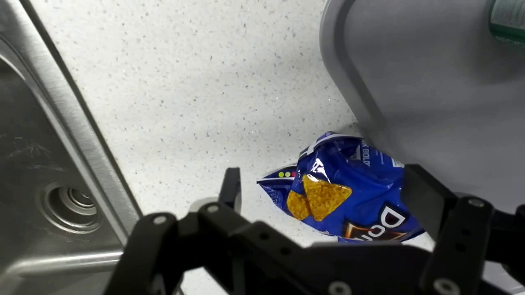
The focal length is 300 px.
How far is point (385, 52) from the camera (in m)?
0.25
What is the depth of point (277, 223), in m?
0.35
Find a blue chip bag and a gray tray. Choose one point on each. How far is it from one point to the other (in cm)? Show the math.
Blue chip bag: pixel (336, 191), depth ≈ 25.5 cm
Gray tray: pixel (429, 78), depth ≈ 25.6 cm
Difference in the image plane ≈ 12.5 cm
Depth difference = 25.6 - 25.5 = 0.1 cm
Total distance = √(difference in the image plane² + depth difference²) = √(12.5² + 0.1²) = 12.5 cm
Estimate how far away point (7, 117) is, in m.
0.44
